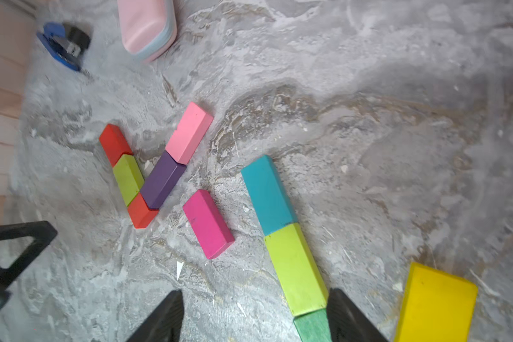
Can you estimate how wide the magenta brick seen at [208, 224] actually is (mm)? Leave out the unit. 32
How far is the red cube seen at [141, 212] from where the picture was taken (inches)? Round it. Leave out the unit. 10
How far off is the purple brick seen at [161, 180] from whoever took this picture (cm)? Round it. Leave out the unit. 25
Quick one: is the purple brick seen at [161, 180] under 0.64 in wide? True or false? False
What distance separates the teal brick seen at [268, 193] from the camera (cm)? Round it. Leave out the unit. 19
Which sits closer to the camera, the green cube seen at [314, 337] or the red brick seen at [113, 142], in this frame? green cube
